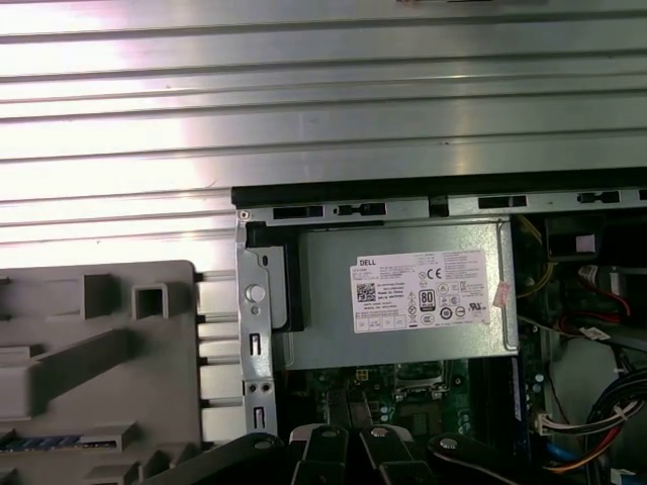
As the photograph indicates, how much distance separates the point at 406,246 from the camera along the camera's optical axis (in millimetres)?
225

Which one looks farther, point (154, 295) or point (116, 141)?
point (116, 141)

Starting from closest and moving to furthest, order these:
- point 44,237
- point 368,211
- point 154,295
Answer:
point 368,211 < point 154,295 < point 44,237

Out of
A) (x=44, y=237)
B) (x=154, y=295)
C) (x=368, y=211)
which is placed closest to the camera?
(x=368, y=211)

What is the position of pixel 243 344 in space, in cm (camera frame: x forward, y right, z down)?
(20.9, -4.2, 5.0)

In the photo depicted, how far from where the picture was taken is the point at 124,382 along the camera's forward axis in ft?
1.21

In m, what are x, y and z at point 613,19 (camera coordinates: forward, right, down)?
(0.399, 0.291, -0.230)

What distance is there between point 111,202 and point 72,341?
0.13 meters

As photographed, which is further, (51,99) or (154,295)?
(51,99)

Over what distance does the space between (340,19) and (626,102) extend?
0.978 ft

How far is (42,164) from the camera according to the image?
38.0cm

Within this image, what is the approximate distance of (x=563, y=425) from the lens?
13.04 inches

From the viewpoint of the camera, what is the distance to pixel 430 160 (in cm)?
39.0

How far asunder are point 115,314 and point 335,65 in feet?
1.04

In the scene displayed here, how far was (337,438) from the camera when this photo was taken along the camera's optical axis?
0.11m

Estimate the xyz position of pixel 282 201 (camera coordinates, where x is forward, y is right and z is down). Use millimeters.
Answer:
(214, -22, -25)

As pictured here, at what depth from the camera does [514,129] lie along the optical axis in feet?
1.29

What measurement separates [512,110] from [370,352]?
30.4cm

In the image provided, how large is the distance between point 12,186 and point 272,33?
0.29 m

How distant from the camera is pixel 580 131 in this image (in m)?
0.39

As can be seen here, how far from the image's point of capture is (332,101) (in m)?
0.39

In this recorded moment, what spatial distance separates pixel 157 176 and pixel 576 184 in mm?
343

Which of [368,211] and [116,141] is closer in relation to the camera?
[368,211]
